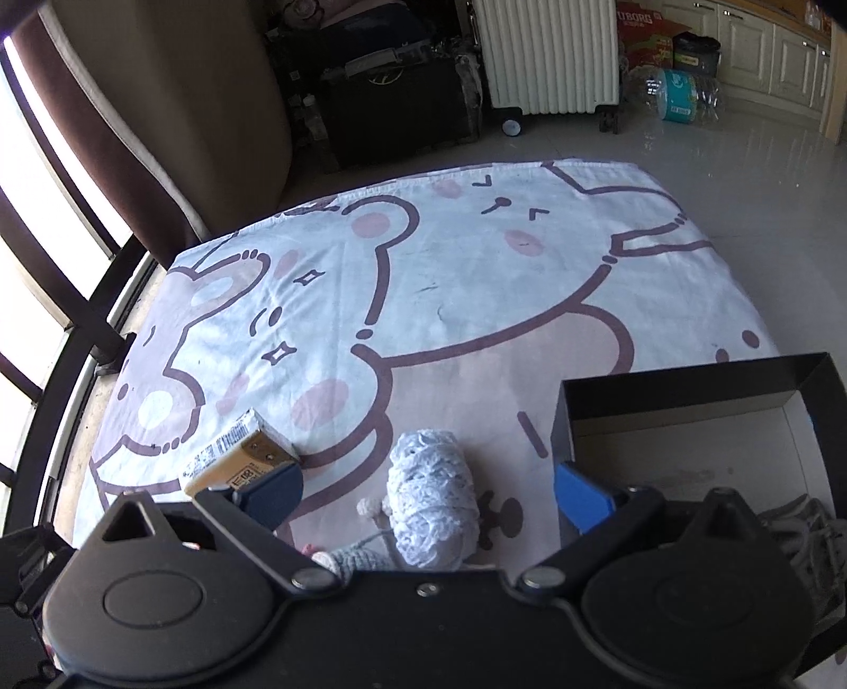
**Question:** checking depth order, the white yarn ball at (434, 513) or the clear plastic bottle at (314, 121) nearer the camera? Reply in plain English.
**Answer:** Looks like the white yarn ball.

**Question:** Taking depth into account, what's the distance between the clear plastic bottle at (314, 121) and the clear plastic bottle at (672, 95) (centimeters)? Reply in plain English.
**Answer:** My estimate is 98.0 cm.

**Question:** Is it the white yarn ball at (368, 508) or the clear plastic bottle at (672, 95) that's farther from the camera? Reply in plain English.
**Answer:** Looks like the clear plastic bottle.

